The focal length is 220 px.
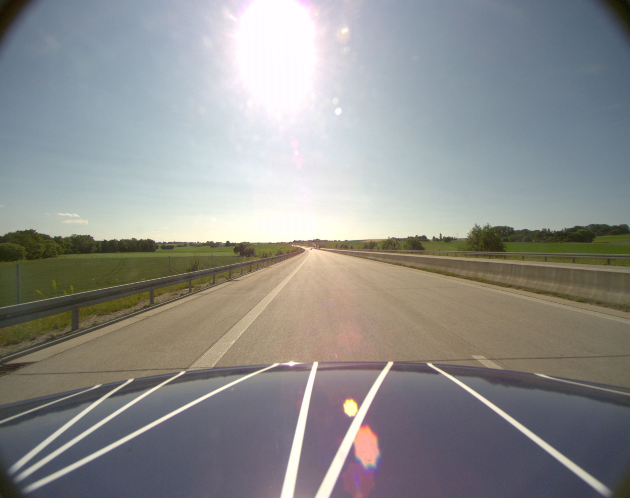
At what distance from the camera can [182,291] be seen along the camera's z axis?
938cm

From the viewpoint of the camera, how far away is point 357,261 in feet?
80.0

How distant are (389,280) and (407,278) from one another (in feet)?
4.01

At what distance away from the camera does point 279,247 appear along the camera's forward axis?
69.4 m

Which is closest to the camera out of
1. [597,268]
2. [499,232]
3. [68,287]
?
[597,268]

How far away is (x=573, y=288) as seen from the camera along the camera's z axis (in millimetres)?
6005

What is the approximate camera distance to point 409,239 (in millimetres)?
58446

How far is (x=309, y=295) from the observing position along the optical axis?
25.7 feet

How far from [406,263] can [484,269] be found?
25.9 ft

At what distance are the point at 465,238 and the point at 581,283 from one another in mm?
33732

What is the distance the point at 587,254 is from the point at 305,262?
23.4 m

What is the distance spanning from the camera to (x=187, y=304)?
23.8 feet

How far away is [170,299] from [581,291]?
12341 mm

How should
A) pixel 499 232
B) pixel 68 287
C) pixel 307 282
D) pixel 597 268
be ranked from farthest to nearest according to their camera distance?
pixel 68 287
pixel 499 232
pixel 597 268
pixel 307 282

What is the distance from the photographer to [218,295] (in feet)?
27.5

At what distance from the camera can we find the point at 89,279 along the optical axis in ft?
161

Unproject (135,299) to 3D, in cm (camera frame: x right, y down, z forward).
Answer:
(-474, 126, 579)

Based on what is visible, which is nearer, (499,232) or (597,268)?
(597,268)

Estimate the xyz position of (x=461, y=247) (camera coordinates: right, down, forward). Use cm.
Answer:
(2317, -62, 3531)

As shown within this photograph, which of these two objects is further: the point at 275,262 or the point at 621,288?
the point at 275,262

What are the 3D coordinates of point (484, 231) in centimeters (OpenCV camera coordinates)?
(2432, -294, 3204)

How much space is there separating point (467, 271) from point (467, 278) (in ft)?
1.72
